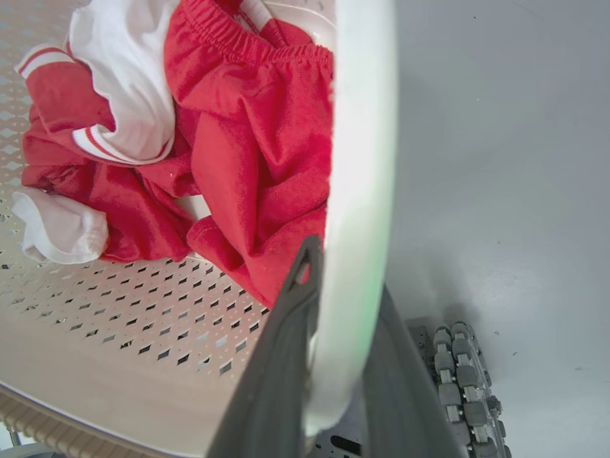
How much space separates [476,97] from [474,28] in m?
0.072

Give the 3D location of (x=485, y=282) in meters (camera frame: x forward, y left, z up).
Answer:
(0.379, -0.229, -0.068)

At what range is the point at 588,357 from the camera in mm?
361

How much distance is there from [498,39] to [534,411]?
18.63 inches

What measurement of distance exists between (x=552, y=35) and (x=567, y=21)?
0.020 m

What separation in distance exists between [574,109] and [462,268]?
21.3 centimetres

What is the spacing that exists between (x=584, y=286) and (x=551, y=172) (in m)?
0.148

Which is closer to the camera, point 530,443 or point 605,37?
point 605,37

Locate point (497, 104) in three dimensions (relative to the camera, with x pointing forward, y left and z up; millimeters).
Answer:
(327, -215, 139)

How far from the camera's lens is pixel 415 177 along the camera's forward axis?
37.5 centimetres

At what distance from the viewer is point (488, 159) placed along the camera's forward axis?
0.347m

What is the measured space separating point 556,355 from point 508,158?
0.870 feet

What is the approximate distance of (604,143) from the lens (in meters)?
0.301

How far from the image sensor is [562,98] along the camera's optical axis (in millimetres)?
302

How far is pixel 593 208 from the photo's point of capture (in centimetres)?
32.3

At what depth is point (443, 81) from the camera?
1.117ft

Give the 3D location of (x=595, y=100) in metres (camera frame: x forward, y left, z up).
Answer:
(0.292, -0.304, 0.135)

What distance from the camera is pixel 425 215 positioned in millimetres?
383

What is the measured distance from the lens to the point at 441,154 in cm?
36.2
